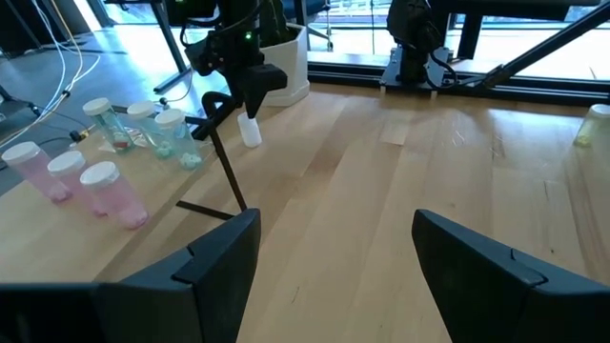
Horizontal direction the white cap seen at (69,162) must be moved in the image to align with the gripper: right.
The correct sideways move for the gripper to line up with the pink bottle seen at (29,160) is to the left.
